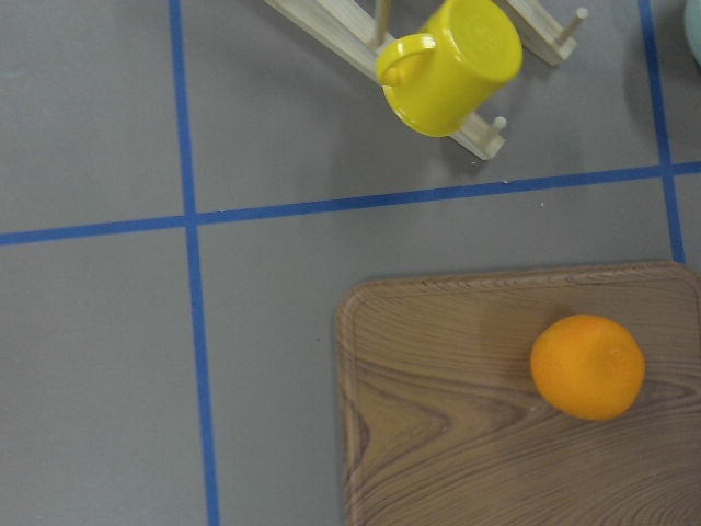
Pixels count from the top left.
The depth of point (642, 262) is 425 millimetres.
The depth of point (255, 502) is 415 millimetres.
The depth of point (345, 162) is 430 millimetres.
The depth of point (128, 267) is 427 millimetres.
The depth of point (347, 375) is 409 millimetres.
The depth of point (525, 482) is 401 millimetres.
